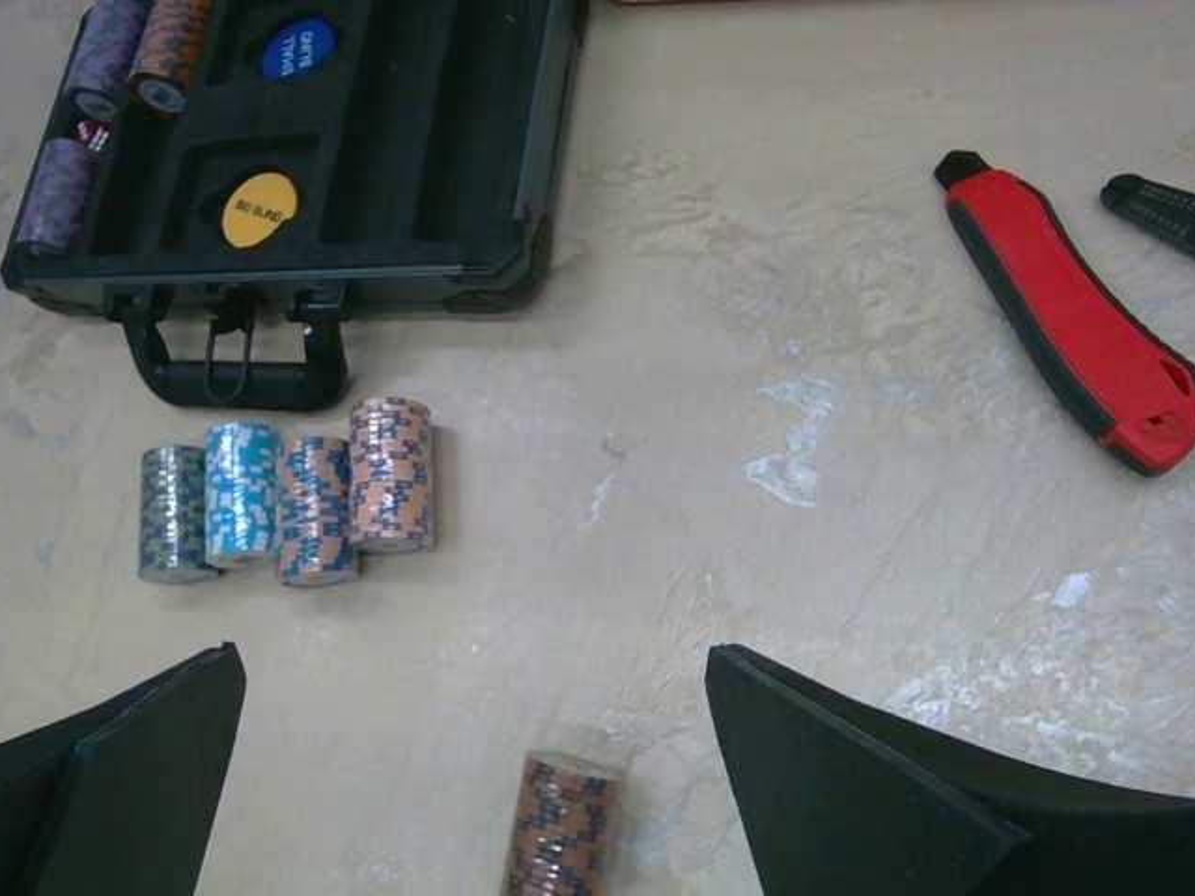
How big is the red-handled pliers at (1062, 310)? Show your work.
Actual size ~ 15.7 cm
Edges: (936, 169), (1189, 454)
Size in the image = sqrt((1189 - 936)**2 + (454 - 169)**2) = 381 px
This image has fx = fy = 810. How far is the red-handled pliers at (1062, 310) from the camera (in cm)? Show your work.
Distance from the camera = focal length * actual size / size in the image = 810 * 15.7 / 381 = 33.4 cm
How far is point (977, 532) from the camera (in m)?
0.323
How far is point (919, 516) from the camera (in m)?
0.332
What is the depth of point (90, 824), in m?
0.086
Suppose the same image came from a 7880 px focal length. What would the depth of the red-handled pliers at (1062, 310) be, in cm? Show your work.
Distance from the camera = focal length * actual size / size in the image = 7880 * 15.7 / 381 = 324.7 cm
